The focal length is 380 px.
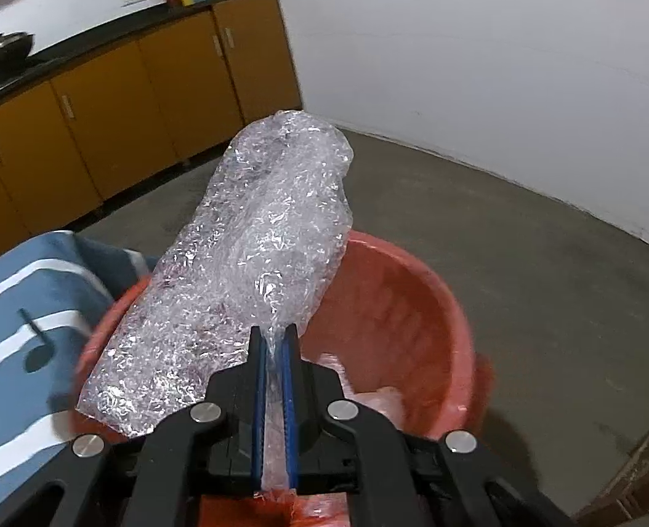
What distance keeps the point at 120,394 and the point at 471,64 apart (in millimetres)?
1326

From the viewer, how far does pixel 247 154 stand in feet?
0.545

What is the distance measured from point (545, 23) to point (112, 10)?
6.681ft

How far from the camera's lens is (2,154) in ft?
3.558

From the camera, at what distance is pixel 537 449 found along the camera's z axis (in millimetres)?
567

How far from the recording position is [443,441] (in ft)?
0.228

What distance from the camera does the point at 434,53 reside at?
3.842 ft

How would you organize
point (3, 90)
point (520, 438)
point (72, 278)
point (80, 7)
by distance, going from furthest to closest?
point (80, 7)
point (3, 90)
point (520, 438)
point (72, 278)

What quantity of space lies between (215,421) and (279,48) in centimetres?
198.5

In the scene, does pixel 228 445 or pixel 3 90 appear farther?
pixel 3 90

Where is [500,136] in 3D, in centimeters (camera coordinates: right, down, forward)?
(62.4, -42.4, 116.8)

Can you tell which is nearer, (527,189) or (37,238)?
(37,238)

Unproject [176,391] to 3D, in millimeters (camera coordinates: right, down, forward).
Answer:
(-51, 46, 123)

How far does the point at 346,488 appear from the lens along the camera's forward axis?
0.065 m

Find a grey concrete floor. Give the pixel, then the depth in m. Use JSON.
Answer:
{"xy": [551, 261], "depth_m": 0.924}

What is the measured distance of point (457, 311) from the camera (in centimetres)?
23.9

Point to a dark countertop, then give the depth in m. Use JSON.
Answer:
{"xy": [103, 39], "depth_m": 1.168}

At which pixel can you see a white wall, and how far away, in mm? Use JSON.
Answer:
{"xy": [489, 45], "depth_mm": 987}

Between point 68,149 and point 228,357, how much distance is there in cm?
163.4

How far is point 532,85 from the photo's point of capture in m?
0.957
